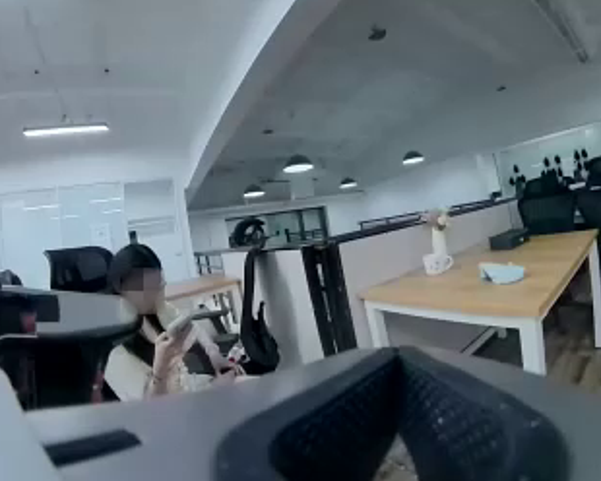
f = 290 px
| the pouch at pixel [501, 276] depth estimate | 0.844 metres |
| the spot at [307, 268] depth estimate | 1.360 metres |
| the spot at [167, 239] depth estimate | 5.491 metres |
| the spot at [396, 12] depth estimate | 2.742 metres |
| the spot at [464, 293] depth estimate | 0.889 metres |
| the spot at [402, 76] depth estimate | 4.274 metres |
